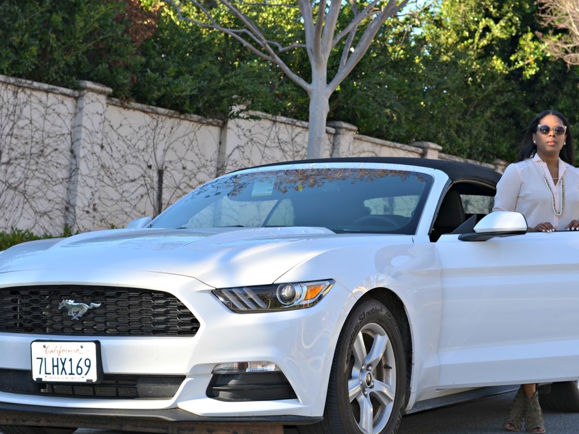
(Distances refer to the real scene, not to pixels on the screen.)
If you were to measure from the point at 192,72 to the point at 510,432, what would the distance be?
10.9 metres

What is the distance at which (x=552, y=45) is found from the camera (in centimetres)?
2314

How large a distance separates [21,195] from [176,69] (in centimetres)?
342

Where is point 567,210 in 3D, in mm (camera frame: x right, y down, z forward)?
(1707, -41, 6562)

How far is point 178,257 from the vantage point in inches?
190

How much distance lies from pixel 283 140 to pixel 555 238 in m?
12.1

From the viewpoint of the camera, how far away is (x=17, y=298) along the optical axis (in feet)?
16.3

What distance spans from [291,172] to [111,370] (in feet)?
7.40

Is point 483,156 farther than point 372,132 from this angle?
Yes

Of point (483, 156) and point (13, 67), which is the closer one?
point (13, 67)

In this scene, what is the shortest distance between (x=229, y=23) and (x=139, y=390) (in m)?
14.7

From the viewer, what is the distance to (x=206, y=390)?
15.2 ft

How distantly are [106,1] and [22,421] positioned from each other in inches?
446

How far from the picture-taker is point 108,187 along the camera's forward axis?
14.8 m

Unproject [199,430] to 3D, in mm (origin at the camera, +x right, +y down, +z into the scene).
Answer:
(-390, 926, 4675)

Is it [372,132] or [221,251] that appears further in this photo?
[372,132]

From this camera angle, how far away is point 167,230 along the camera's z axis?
227 inches

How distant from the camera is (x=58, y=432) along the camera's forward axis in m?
5.72

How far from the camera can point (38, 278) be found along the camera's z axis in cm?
486

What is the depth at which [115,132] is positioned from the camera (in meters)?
14.8

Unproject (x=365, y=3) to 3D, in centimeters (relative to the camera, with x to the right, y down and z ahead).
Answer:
(146, -413, 2070)

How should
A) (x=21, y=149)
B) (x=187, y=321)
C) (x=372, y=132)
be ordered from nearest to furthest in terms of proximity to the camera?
(x=187, y=321), (x=21, y=149), (x=372, y=132)

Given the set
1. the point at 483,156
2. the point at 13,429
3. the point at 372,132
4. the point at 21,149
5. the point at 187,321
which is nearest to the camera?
the point at 187,321
